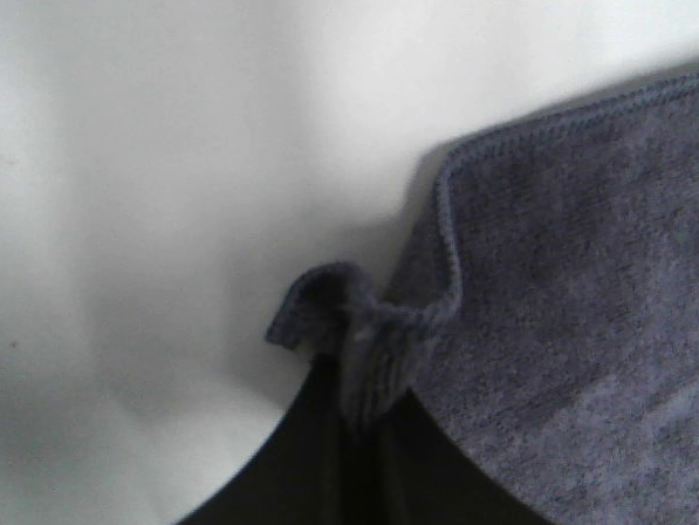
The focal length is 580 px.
> Out of the towel @ 563,304 and the table @ 155,197, which is closer in?
Options: the towel | the table
the table
> Tell me how far it is between the towel @ 563,304 and the table @ 155,197.
Options: 2 inches | 4 inches
4 inches
> How far from the camera would you say the surface at 378,353 is?
Options: 2 inches | 1 inch | 4 inches
4 inches
> What's the camera depth reading for the surface at 351,163?
Options: 2 inches | 4 inches
4 inches
> Work out how far the surface at 254,305 is from the camera's viewpoint.
Options: 2 inches | 4 inches
4 inches
> The surface at 189,195: more than 5 inches from the lens or not?
Options: Yes | No
No
> Could you estimate how far the surface at 290,319 is from the camera in inches? Round it.
4 inches
